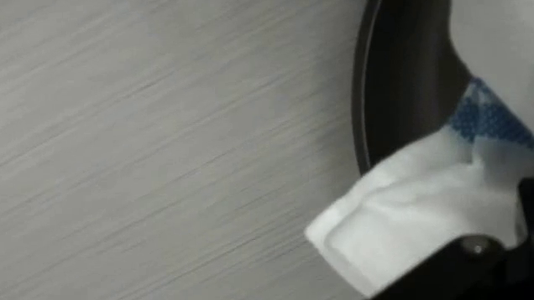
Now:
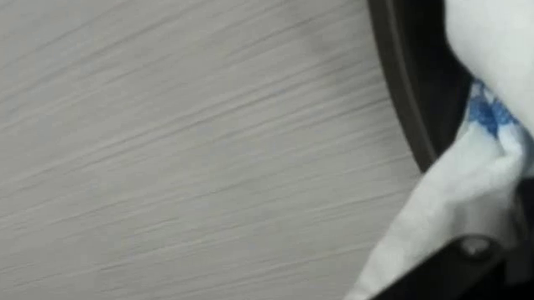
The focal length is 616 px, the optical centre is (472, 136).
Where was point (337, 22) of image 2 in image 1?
[292, 192]
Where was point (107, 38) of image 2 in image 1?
[128, 224]
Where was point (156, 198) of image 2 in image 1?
out of view
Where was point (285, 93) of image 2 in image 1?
[256, 242]
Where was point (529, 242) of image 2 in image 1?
on the gripper
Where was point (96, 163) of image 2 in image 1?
out of view
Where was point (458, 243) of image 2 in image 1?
on the gripper
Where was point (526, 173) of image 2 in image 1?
moved
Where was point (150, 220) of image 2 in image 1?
out of view
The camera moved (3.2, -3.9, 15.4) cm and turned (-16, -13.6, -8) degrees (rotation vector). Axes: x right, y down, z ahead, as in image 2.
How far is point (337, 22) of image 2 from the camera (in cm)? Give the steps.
In image 1: (292, 192)
Lens distortion: small
Corrected for the turn = (292, 192) rotated by (16, 13.6, 8) degrees = (448, 4)
Shift in x = 448 - 337 = 111 px
Pixels from centre = 448 - 472 = -24 px
Depth = (focal length * move right - pixels from centre * move ahead) / shift = (616 * 3.2 - (-24) * 15.4) / 111 = (1971.2 - (-369.6)) / 111 = 2340.8 / 111 = 21.1 cm
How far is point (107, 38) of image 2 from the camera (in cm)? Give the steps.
In image 1: (128, 224)
Lens distortion: small
Corrected for the turn = (128, 224) rotated by (16, 13.6, 8) degrees = (302, 15)
Shift in x = 302 - 107 = 195 px
Pixels from centre = 302 - 472 = -170 px
Depth = (focal length * move right - pixels from centre * move ahead) / shift = (616 * 3.2 - (-170) * 15.4) / 195 = (1971.2 - (-2618)) / 195 = 4589.2 / 195 = 23.5 cm
